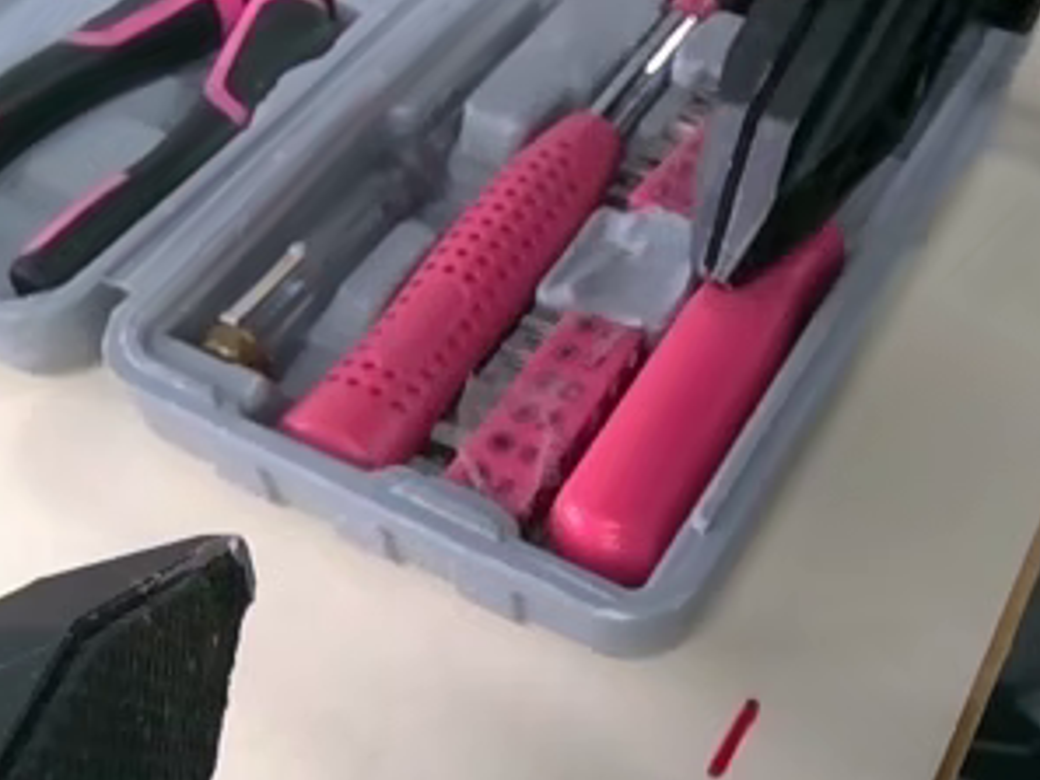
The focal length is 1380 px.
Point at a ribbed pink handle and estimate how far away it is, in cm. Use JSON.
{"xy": [376, 407], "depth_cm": 23.7}
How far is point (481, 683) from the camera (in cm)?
22.1
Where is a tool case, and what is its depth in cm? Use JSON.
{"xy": [477, 40], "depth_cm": 30.4}
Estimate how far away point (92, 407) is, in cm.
25.0
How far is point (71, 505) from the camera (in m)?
0.236
